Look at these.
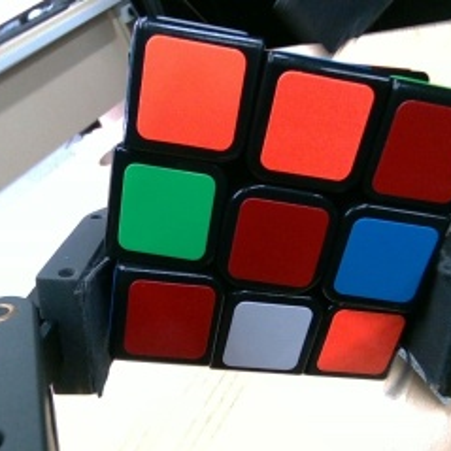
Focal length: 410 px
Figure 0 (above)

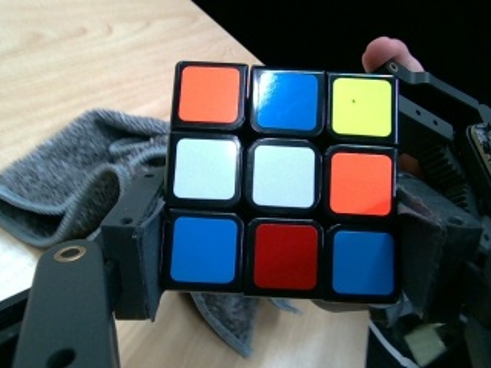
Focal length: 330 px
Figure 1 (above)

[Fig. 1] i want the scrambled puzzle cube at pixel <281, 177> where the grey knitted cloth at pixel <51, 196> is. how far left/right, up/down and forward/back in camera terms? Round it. Left by 4 in, then down by 0 in, then forward by 3 in.
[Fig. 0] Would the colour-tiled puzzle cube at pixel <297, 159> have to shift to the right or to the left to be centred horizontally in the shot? Left.
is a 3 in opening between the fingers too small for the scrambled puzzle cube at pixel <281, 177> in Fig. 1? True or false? False.
